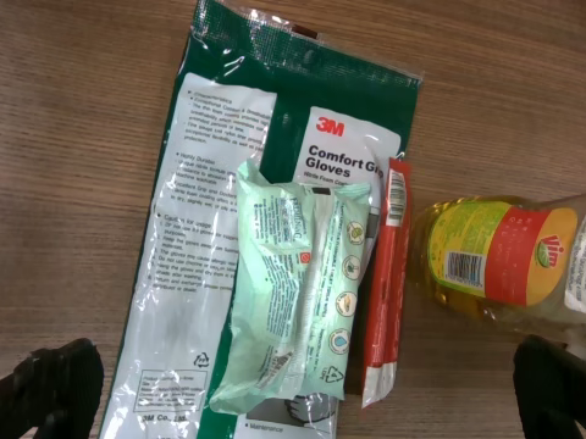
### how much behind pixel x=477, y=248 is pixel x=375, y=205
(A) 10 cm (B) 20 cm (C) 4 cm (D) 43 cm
C

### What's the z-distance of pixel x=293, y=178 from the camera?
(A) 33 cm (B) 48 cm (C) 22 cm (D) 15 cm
C

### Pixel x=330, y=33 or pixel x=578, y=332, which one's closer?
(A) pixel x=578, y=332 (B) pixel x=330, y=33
A

